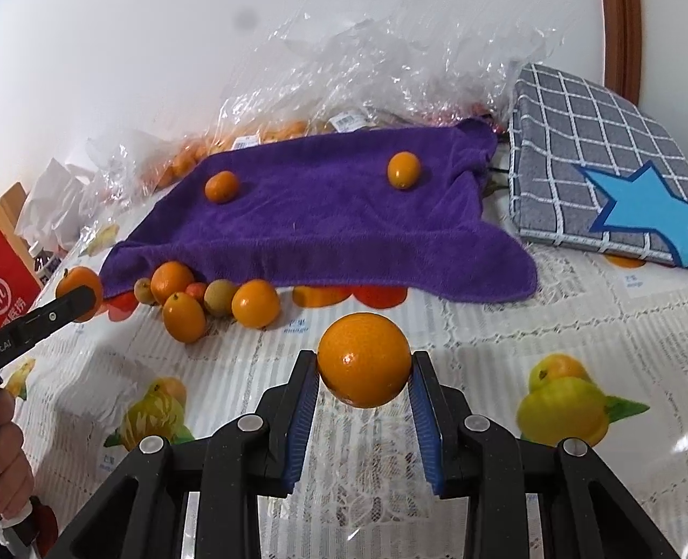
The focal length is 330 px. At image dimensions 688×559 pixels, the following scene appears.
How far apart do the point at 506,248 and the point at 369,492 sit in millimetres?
160

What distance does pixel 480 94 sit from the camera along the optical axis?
326 millimetres

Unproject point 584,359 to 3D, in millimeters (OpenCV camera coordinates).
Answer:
(139, 48, 152)

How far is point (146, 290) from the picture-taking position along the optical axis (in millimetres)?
255

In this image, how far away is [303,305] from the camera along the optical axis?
9.15 inches

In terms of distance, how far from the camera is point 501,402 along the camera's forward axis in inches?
5.93

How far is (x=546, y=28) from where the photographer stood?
0.356 meters

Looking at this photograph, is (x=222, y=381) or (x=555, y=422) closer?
(x=555, y=422)

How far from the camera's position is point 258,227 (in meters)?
0.310

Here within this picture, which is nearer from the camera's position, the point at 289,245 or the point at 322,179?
the point at 289,245

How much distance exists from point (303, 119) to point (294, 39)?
0.141 m

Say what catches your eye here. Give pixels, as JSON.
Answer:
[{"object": "red paper bag", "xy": [0, 280]}]

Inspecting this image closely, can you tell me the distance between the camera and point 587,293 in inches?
7.12

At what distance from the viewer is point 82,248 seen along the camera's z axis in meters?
0.393

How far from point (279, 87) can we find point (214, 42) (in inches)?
6.53

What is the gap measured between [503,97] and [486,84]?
0.025 metres

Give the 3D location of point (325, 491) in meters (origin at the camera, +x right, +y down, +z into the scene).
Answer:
(-0.010, 0.102, 0.136)

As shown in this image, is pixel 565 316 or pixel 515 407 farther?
pixel 565 316
